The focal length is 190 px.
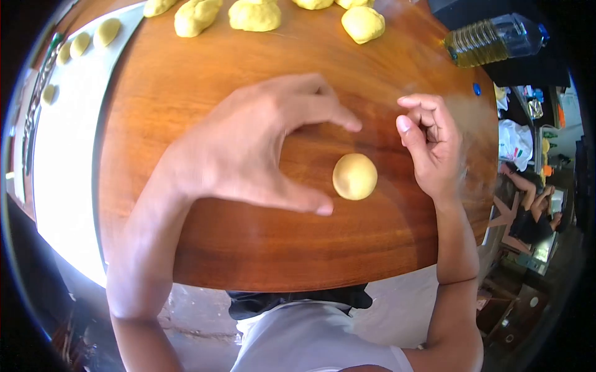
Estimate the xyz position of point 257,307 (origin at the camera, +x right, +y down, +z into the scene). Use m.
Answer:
(-0.090, 0.278, 0.361)

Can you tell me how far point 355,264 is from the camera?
8.76 inches

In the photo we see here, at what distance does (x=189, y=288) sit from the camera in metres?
0.909

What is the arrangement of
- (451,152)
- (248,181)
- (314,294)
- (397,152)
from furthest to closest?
1. (314,294)
2. (397,152)
3. (451,152)
4. (248,181)

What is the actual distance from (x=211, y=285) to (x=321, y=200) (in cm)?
16.8

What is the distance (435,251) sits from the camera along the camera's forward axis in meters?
0.264

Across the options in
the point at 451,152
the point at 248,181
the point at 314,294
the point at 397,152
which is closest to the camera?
the point at 248,181

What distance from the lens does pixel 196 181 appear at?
11.3 centimetres

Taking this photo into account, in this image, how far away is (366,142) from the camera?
0.207 m

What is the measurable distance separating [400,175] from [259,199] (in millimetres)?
190

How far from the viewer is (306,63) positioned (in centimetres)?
17.2

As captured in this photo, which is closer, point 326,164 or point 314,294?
point 326,164

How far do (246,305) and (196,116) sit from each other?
0.406 meters

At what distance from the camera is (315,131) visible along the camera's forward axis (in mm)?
189

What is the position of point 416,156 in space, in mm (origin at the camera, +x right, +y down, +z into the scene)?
(122, -29, 167)

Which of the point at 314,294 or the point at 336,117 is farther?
the point at 314,294

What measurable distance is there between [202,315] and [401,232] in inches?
54.17

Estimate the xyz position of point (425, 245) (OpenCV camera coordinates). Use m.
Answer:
(0.213, 0.101, 0.254)

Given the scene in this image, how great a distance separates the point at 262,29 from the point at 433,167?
0.229 meters

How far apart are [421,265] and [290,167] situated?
0.923ft

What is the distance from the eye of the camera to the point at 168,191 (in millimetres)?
109

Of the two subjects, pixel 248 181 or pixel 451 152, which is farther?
pixel 451 152

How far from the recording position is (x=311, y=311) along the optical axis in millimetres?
358
